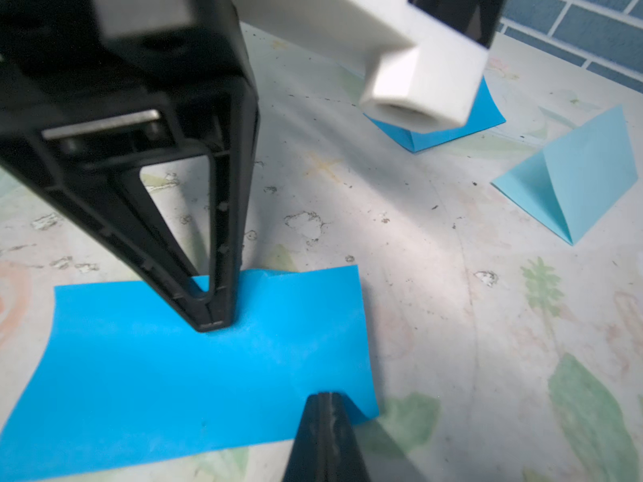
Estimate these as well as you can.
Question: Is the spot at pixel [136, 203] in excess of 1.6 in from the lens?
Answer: yes

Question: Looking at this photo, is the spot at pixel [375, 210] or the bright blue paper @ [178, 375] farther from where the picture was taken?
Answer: spot at pixel [375, 210]

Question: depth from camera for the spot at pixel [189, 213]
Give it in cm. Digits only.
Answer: 14.4

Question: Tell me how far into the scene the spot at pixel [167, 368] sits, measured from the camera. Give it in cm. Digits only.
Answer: 9.9

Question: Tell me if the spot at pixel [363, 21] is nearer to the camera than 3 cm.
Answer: no

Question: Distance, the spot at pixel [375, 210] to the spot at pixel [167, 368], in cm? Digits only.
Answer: 12.6

